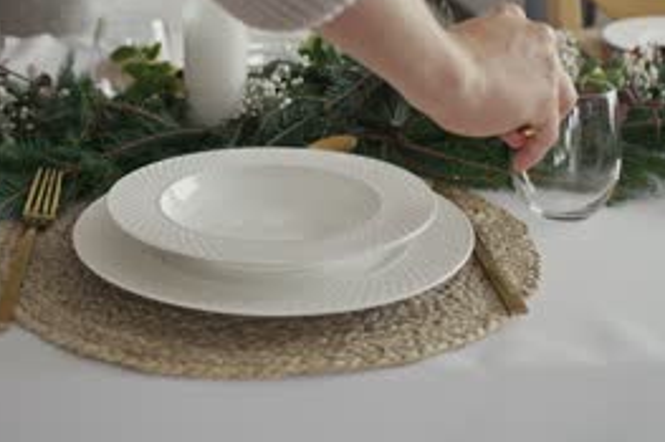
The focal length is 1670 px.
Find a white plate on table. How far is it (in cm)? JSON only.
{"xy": [276, 289], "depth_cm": 114.1}
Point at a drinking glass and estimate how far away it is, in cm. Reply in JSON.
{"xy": [577, 162], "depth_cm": 127.3}
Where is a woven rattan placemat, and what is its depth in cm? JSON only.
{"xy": [256, 342], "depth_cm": 110.9}
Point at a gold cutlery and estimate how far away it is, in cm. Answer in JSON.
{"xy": [24, 246], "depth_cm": 123.2}
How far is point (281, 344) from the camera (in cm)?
110.5
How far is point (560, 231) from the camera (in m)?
1.28
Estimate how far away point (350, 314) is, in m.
1.14
